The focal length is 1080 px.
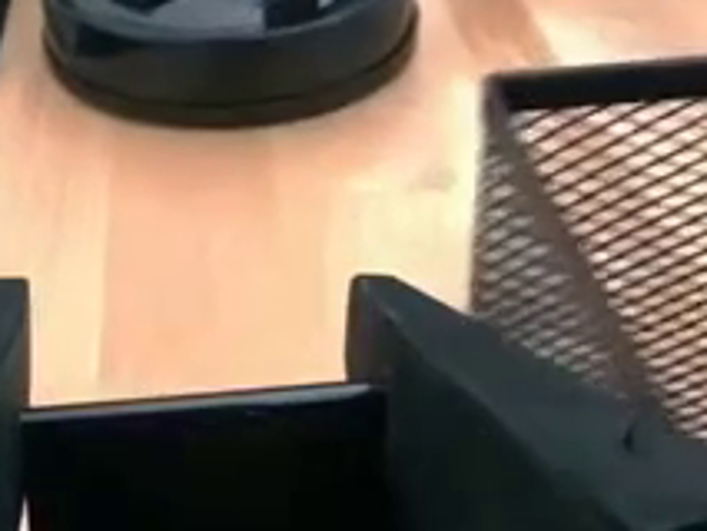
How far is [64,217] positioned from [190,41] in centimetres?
6.6

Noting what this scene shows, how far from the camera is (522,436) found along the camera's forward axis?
0.254ft

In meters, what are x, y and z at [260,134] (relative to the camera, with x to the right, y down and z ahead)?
(-0.028, -0.039, 0.319)

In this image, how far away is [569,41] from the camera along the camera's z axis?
36.9 cm

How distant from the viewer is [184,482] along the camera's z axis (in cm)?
9.5

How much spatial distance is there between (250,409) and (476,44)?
0.29m

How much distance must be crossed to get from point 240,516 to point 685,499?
4.0 cm

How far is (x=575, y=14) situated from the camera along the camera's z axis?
15.13 inches

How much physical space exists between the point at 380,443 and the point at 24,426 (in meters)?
0.03

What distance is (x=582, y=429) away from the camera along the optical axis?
3.09 inches

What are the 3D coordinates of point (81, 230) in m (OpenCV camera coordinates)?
(-0.072, -0.009, 0.280)

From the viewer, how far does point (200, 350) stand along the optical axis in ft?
0.81

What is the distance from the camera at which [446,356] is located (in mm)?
90

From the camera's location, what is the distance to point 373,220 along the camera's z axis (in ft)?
0.95

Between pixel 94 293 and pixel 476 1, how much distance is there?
195mm

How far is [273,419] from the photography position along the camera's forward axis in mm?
98

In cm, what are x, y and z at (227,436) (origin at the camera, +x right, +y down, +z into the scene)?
(-1.1, 1.5, 9.6)
